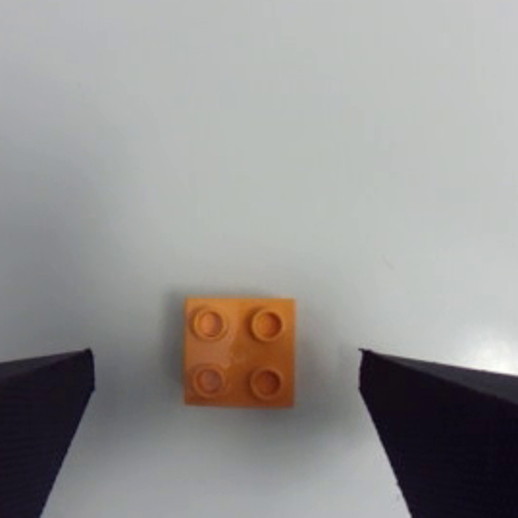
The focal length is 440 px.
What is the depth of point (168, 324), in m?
0.143
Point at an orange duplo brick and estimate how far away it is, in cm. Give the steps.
Location: (239, 328)
Opposite edges: (185, 353), (293, 353)
Apparent span = 293 - 185 = 108 px
Actual span ~ 3.0 cm
Distance from the camera = focal length * actual span / apparent span = 440 * 3.0 / 108 = 12.2 cm
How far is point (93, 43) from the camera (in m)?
0.168
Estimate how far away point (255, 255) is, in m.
0.145
